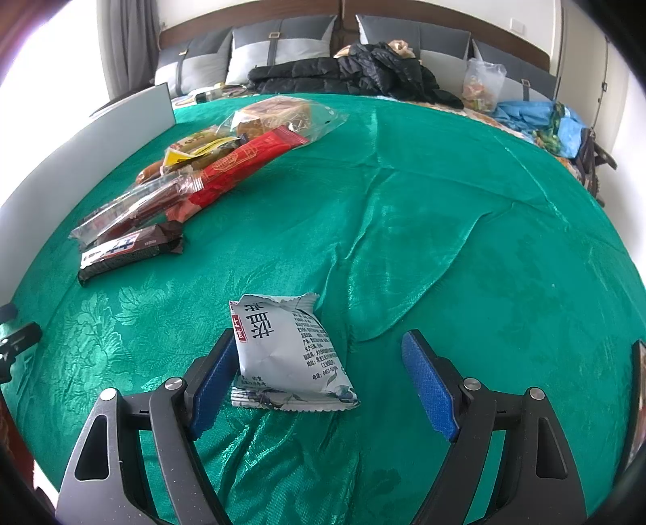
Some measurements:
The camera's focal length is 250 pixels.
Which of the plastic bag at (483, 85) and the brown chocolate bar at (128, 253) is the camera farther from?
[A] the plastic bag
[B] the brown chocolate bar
A
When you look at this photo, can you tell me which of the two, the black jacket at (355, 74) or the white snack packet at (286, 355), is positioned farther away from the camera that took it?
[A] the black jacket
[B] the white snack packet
A
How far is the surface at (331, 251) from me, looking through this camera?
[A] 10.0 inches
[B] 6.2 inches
B
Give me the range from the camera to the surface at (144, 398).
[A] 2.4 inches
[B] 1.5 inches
A
